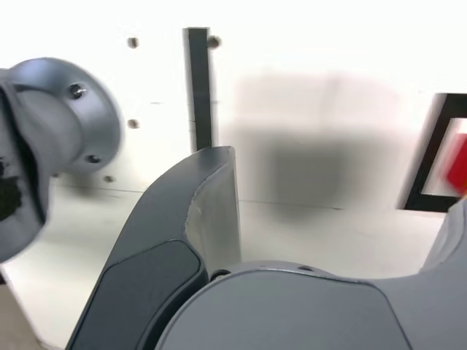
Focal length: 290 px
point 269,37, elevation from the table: 0.0 cm.
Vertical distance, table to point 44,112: 4.4 cm.
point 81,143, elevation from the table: 2.5 cm.
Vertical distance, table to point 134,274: 18.5 cm.
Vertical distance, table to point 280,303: 19.2 cm.
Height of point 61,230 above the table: 0.0 cm.
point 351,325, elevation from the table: 19.6 cm.
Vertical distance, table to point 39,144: 7.0 cm.
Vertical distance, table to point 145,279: 18.6 cm.
